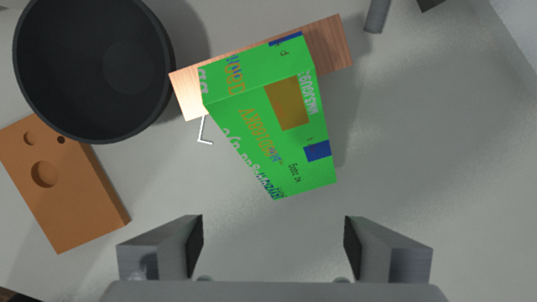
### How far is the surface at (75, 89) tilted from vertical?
36°

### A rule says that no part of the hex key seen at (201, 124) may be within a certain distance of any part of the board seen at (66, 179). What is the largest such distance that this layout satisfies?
12 cm

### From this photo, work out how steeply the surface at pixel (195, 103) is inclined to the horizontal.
0°

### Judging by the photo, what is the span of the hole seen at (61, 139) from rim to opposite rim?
1 cm

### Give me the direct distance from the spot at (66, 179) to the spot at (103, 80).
12 cm

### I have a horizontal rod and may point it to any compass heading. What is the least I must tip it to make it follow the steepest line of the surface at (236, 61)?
39°

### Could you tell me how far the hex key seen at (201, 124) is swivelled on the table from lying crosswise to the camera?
77°

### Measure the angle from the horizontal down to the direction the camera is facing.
78°

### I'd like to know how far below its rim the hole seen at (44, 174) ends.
1 cm

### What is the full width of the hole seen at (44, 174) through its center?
3 cm

